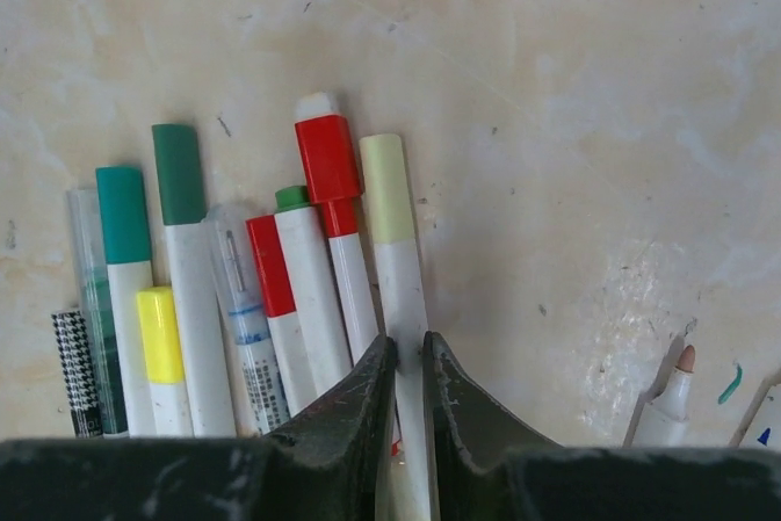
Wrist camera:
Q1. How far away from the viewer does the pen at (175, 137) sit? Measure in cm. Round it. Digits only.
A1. 15

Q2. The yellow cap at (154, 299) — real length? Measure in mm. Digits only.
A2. 31

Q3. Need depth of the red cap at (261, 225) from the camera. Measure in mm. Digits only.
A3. 149

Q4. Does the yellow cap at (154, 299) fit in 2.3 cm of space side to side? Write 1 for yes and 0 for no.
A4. 1

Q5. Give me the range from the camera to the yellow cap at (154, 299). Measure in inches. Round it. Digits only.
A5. 6

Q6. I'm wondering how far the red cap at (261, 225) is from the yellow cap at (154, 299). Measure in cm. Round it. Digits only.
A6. 4

